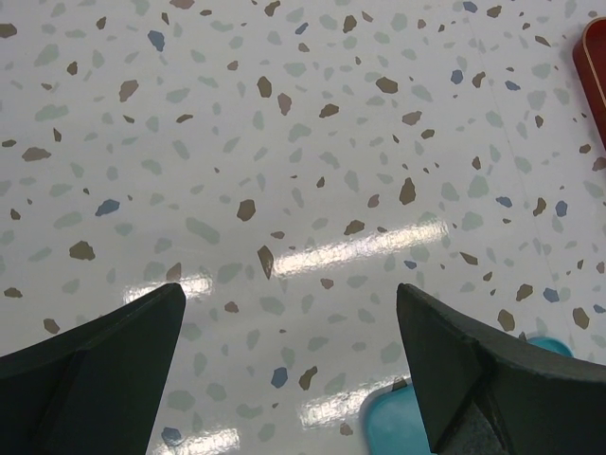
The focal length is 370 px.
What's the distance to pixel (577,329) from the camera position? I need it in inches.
about 12.6 in
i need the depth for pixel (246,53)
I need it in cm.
about 32.9 cm
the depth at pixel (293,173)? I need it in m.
about 0.314 m
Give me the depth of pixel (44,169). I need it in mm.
about 291 mm
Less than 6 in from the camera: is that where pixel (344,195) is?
no
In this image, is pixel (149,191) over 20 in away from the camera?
no
